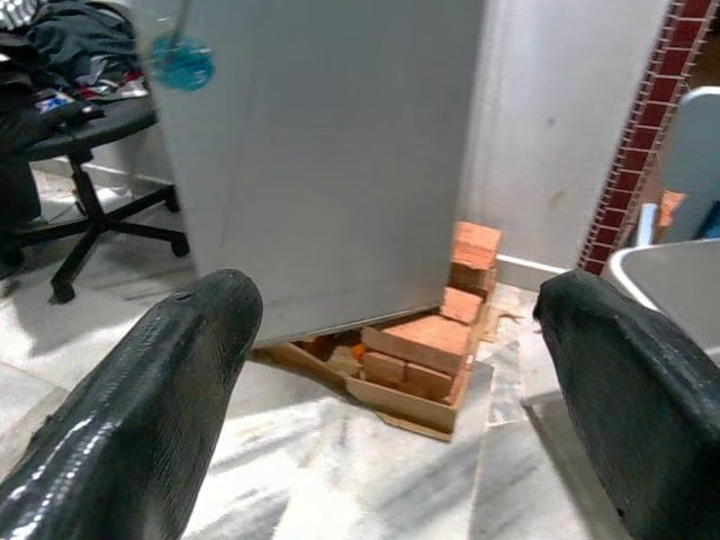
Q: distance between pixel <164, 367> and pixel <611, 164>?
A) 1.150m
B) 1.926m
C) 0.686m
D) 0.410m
A)
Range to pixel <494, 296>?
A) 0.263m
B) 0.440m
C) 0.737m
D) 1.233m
D)
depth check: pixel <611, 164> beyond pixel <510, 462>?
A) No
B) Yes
B)
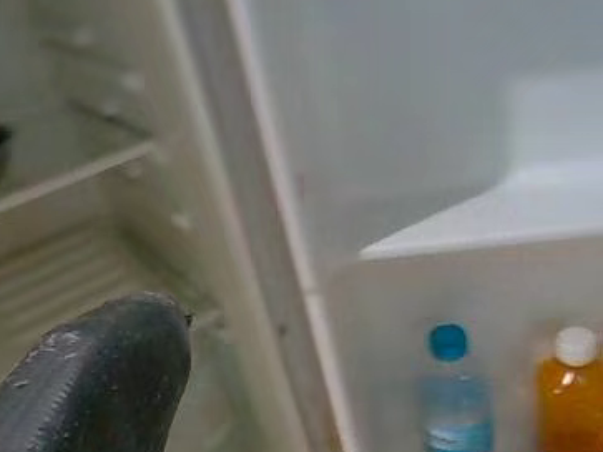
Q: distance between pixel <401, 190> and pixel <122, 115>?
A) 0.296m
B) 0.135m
A)
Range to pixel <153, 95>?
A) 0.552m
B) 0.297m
A)
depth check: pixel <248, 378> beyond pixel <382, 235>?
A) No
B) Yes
B)
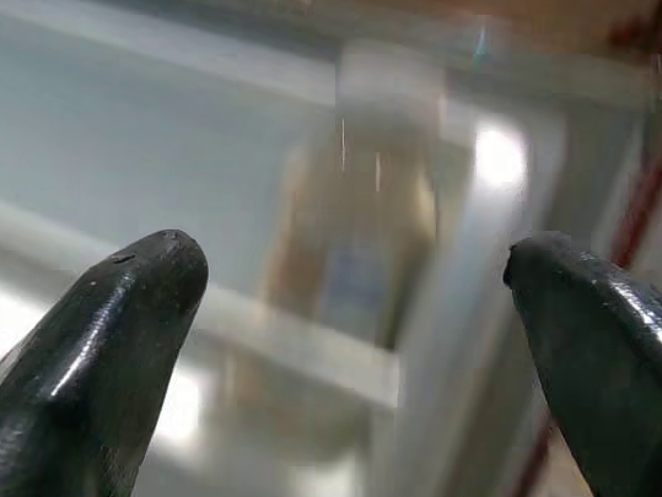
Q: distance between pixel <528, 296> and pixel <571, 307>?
0.015m.
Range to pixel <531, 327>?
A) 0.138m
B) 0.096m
B)
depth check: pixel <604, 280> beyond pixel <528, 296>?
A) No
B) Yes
A)
